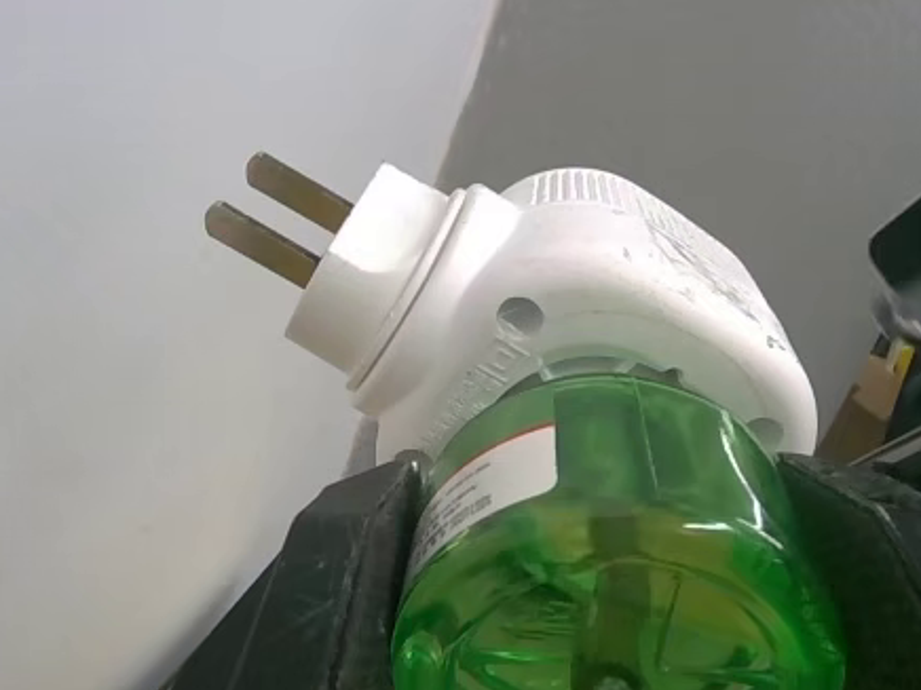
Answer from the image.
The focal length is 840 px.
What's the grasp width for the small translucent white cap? About 1cm.
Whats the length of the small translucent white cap About 3cm.
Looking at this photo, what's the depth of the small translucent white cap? About 10cm.
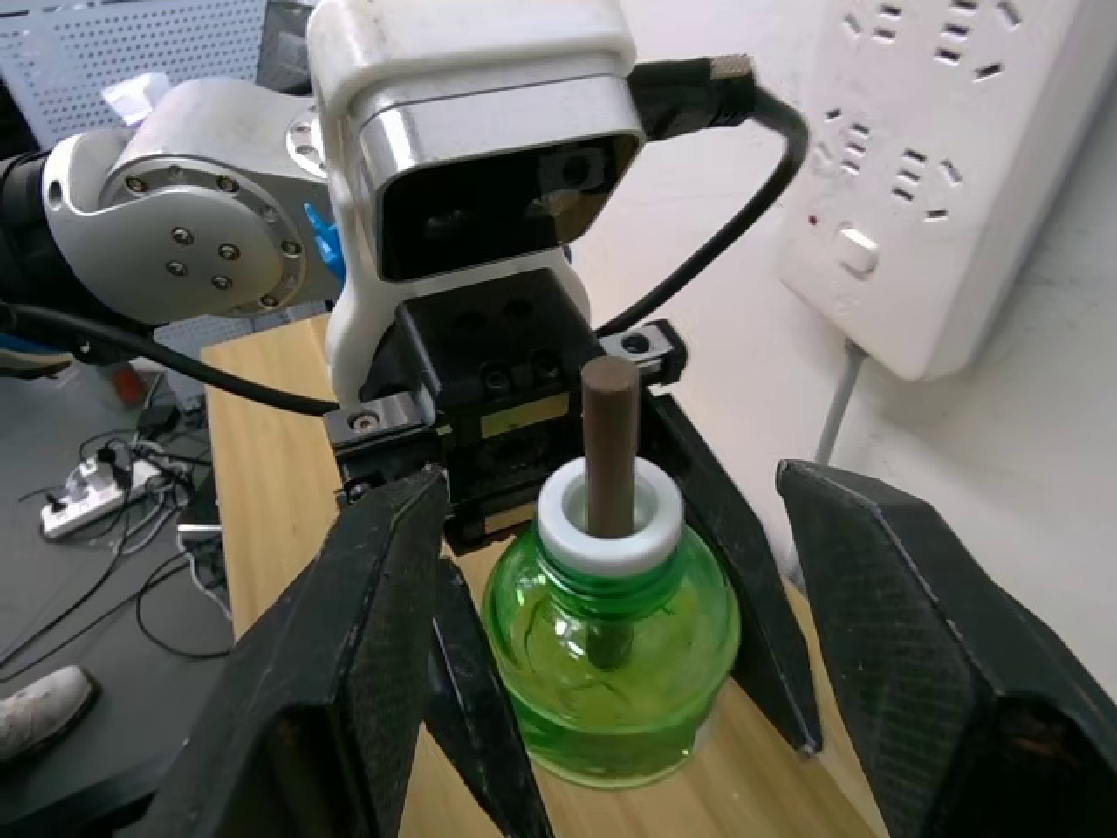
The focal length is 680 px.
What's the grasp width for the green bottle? About 4cm.
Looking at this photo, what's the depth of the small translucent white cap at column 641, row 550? About 10cm.
